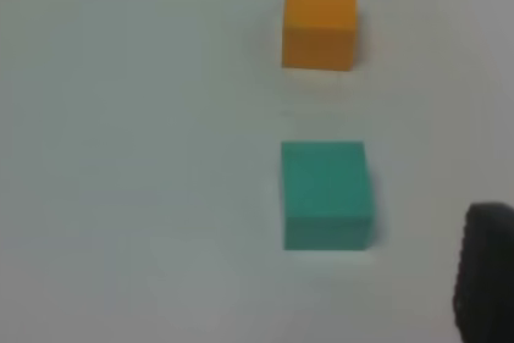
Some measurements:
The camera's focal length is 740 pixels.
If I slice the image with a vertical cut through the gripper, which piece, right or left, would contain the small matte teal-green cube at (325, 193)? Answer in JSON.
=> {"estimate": "right"}
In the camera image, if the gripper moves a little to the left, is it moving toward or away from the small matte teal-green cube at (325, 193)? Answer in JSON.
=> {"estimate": "away from"}
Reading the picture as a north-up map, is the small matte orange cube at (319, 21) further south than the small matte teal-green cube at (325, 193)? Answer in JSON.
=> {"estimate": "no"}
